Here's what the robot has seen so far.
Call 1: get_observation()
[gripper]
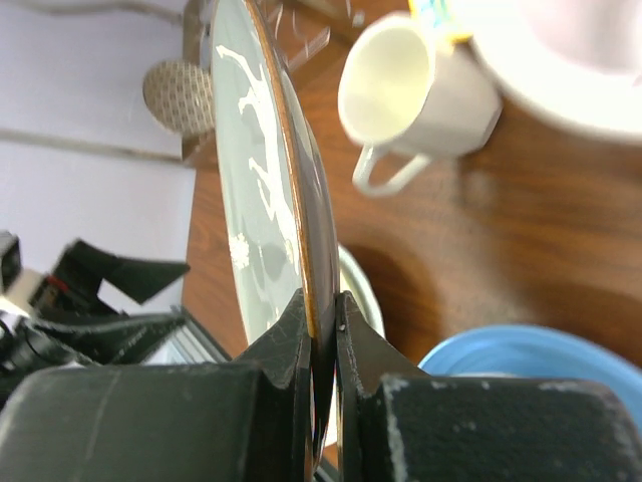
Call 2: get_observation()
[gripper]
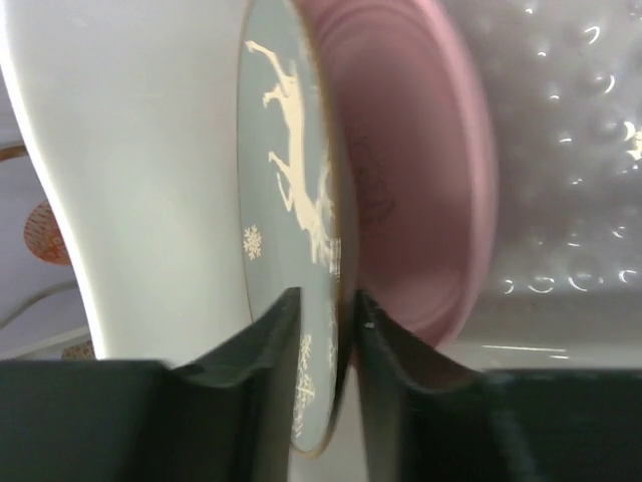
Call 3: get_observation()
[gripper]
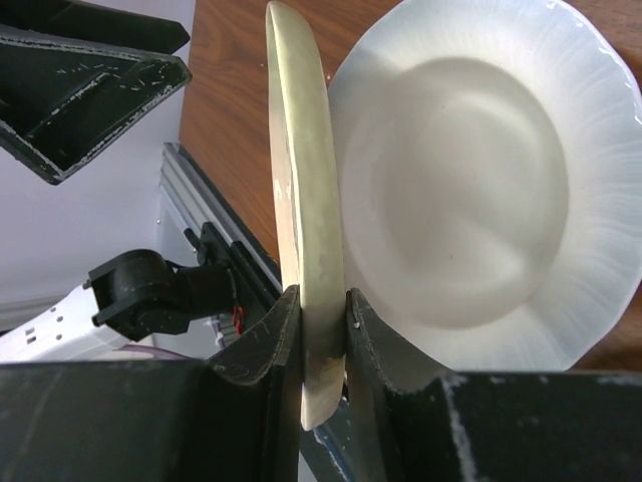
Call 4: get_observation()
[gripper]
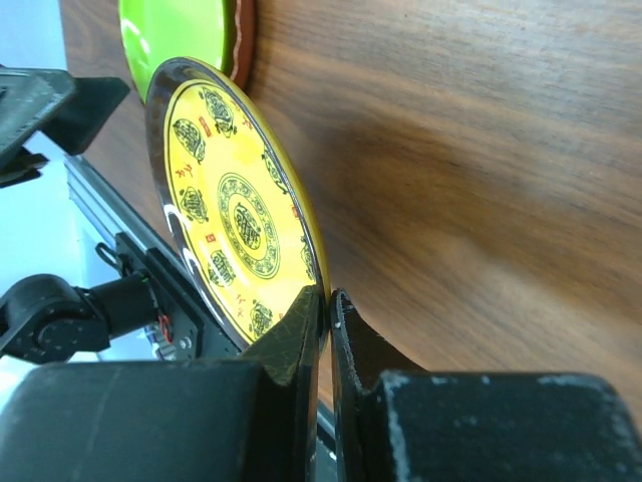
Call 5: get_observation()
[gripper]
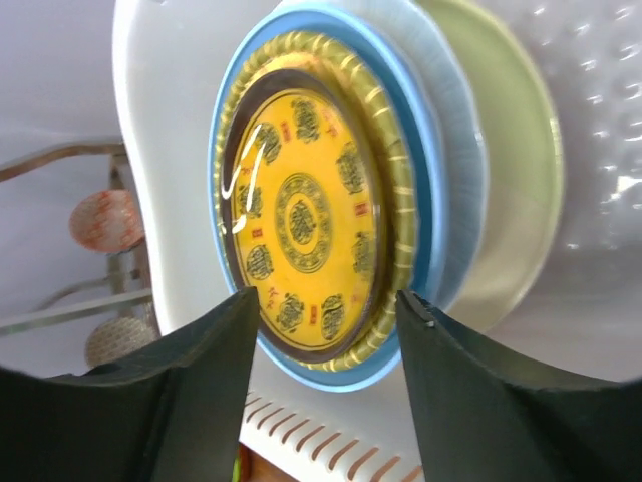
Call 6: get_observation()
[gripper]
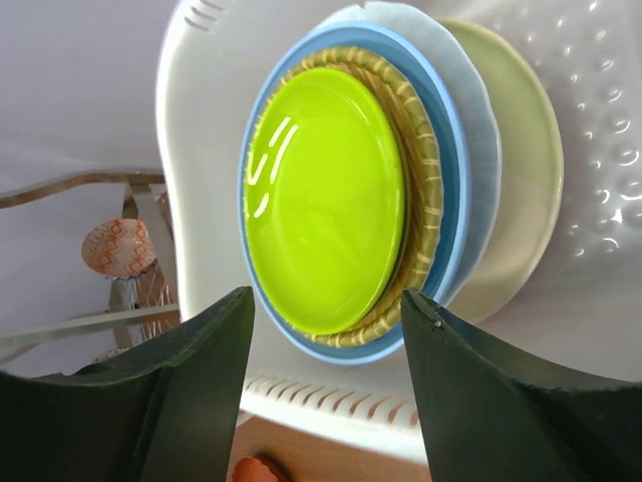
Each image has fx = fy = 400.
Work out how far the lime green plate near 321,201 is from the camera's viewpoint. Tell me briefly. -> The lime green plate near 321,201 sits 0.231m from the camera.
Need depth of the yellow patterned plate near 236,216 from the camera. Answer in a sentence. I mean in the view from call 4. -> The distance between the lens and the yellow patterned plate near 236,216 is 0.197m.
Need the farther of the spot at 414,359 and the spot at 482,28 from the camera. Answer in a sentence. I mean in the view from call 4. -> Comparing how far the spot at 414,359 and the spot at 482,28 are from the camera, the farther is the spot at 414,359.
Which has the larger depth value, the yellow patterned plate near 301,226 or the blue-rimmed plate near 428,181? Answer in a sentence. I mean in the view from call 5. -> Out of the yellow patterned plate near 301,226 and the blue-rimmed plate near 428,181, the one further from the camera is the yellow patterned plate.
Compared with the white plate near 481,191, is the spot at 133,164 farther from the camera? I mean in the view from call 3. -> yes
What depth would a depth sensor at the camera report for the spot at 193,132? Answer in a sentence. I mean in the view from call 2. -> The distance between the lens and the spot at 193,132 is 0.259m.
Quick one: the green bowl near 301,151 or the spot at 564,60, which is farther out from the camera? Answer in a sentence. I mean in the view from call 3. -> Checking the spot at 564,60 against the green bowl near 301,151, the farther from the camera turns out to be the spot at 564,60.
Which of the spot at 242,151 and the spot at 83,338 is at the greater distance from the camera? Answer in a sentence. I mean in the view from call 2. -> Between the spot at 83,338 and the spot at 242,151, the one that lies farther from the camera is the spot at 83,338.
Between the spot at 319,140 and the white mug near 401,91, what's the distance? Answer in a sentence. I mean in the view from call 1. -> The direct distance between the spot at 319,140 and the white mug near 401,91 works out to 0.204m.
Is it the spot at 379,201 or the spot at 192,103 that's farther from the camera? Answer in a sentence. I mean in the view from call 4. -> For the spot at 379,201 versus the spot at 192,103, the deeper object is the spot at 379,201.
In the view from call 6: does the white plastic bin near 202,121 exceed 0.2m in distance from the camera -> yes
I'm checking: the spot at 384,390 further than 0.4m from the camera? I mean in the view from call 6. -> no
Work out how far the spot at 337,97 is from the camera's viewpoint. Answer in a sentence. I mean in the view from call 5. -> Relative to the camera, the spot at 337,97 sits at a depth of 0.167m.
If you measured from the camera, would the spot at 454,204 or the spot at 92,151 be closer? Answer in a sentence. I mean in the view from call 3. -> When the spot at 454,204 and the spot at 92,151 are compared by distance to the camera, the closer is the spot at 92,151.
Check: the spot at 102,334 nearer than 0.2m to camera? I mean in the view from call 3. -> no
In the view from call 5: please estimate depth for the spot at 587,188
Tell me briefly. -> The spot at 587,188 sits 0.203m from the camera.
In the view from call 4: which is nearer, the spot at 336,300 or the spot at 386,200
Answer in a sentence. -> Measured from the camera, the closer of the spot at 336,300 and the spot at 386,200 is the spot at 336,300.
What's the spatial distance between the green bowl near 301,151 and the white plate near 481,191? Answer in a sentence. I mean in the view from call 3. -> Measured point to point, the green bowl near 301,151 and the white plate near 481,191 are 0.138m apart.
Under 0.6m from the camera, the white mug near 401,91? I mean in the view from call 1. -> yes
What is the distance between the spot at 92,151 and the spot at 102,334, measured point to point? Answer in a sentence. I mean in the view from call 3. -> In the real scene, the spot at 92,151 and the spot at 102,334 are separated by 0.251m, point to point.
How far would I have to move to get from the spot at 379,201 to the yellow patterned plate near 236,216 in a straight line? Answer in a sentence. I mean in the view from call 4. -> The vector from the spot at 379,201 to the yellow patterned plate near 236,216 has a length of 0.078m.
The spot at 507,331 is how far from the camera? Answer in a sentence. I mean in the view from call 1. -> From where the picture was taken, the spot at 507,331 is about 0.242m away.
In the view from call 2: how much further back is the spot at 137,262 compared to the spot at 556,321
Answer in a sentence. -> The additional distance from the camera to the spot at 137,262, beyond the spot at 556,321, is 0.092m.
